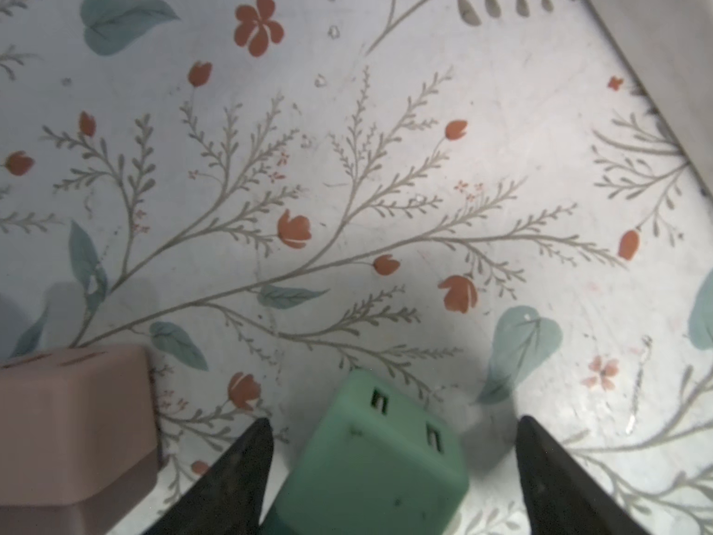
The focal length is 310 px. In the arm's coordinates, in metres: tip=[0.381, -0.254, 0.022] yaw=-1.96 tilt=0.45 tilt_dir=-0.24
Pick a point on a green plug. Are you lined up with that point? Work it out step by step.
Green plug: pixel (382, 460)
Spot straight below the gripper: (391, 437)
Offset right in the image ≈ -0.001 m
Offset up in the image ≈ 0.006 m (measured in the arm's xy plane; from this camera angle, the point appears below the landing spot)
Image right, in the arm's axes = (cos(yaw), sin(yaw)) = (cos(-1.96), sin(-1.96)) = (-0.379, -0.925)
Image up, in the arm's axes = (-sin(yaw), cos(yaw)) = (0.925, -0.379)
Move = offset right * image right + offset up * image up = -0.001 * (-0.379, -0.925) + 0.006 * (0.925, -0.379) = (0.006, -0.001) m
New position = tip + move = (0.381, -0.254) + (0.006, -0.001) = (0.387, -0.255) m
Distance to move = sqrt(0.006^2 + (-0.001)^2) = 0.006 m
Lined up (within 0.02 m)? 0.006 < 0.02, so yes
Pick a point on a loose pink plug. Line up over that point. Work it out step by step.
Loose pink plug: pixel (54, 426)
Spot straight below the gripper: (391, 437)
Offset right in the image ≈ -0.086 m
Offset up in the image ≈ 0.010 m
Image right, in the arm's axes = (cos(yaw), sin(yaw)) = (cos(-1.96), sin(-1.96)) = (-0.379, -0.925)
Image up, in the arm's axes = (-sin(yaw), cos(yaw)) = (0.925, -0.379)
Move = offset right * image right + offset up * image up = -0.086 * (-0.379, -0.925) + 0.010 * (0.925, -0.379) = (0.042, 0.076) m
New position = tip + move = (0.381, -0.254) + (0.042, 0.076) = (0.423, -0.178) m
Distance to move = sqrt(0.042^2 + 0.076^2) = 0.087 m
Lined up before moving (within 0.02 m)? 0.087 >= 0.02, so no
